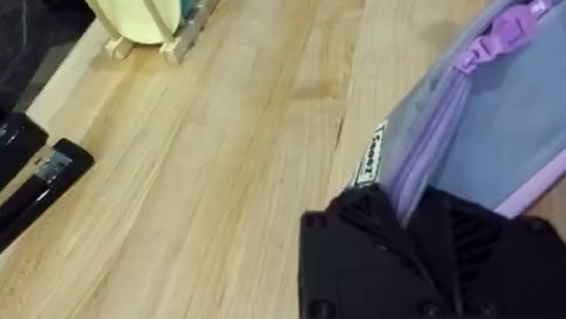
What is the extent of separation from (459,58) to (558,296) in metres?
0.112

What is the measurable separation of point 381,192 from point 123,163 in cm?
25.3

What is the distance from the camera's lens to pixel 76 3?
2344 millimetres

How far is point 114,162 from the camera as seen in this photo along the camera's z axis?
367 millimetres

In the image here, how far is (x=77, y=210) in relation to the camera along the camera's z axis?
343 mm

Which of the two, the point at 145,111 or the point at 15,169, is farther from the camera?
the point at 145,111

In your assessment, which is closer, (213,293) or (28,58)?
(213,293)

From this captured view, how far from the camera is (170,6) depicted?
0.401 metres

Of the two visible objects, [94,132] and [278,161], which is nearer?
[278,161]

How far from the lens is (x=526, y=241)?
0.150 metres

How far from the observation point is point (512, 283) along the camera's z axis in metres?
0.131

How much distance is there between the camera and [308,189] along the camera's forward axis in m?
0.305

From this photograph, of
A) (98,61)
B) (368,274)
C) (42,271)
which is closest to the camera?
(368,274)

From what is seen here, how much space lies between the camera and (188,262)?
0.958 ft

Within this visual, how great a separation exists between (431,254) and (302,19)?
0.324 metres

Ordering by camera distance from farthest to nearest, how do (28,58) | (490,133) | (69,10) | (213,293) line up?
(69,10) > (28,58) > (213,293) > (490,133)

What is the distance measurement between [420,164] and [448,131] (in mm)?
21

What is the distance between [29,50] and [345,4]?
2.204m

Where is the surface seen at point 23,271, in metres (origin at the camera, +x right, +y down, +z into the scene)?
(-0.187, 0.080, 0.320)

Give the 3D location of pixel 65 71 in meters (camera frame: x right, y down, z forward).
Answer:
(-0.228, -0.092, 0.467)

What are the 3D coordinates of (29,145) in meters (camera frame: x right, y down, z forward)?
(-0.188, -0.010, 0.331)

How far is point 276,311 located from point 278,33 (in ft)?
0.875

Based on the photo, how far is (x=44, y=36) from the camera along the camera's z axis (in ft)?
7.242
